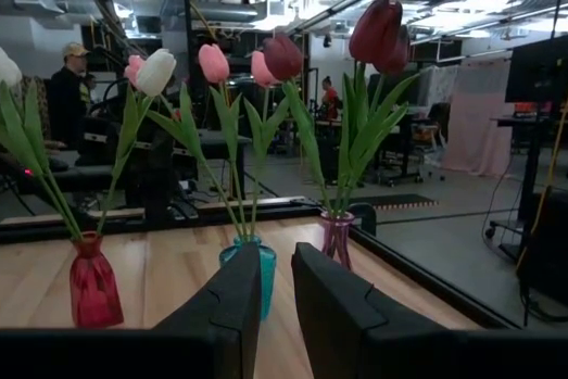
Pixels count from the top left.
**Question:** What distance is the teal vase at <269, 254> from the robot's fingertips? A rough figure will do.
**Answer:** Something like 31cm.

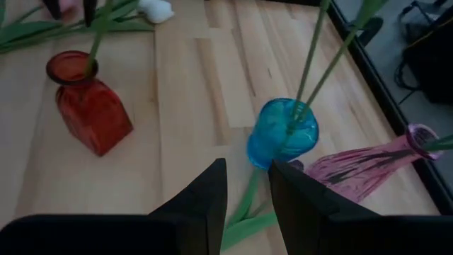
**Question:** What distance is the green leaf at <18, 31> from the robot's fingertips? A rough figure will do.
**Answer:** Something like 40cm.

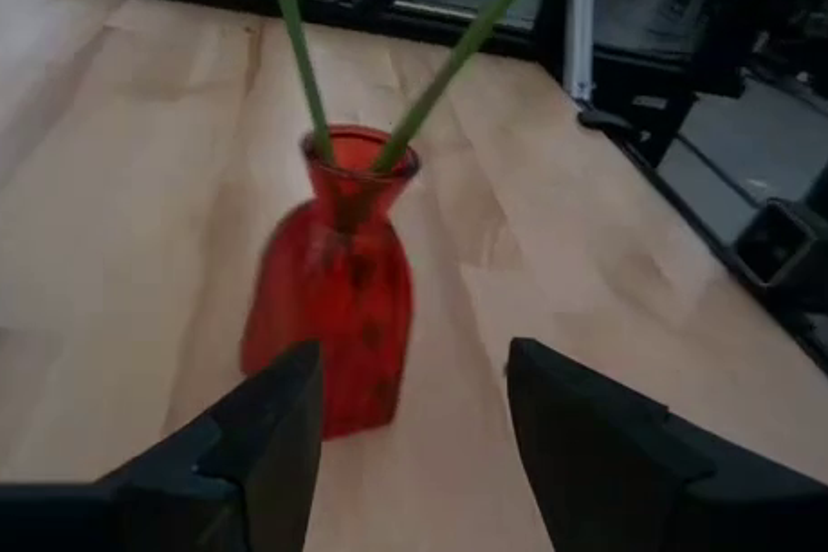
**Question:** What distance is the red vase at <332, 294> from the robot's fingertips? A rough figure will do.
**Answer:** Something like 7cm.

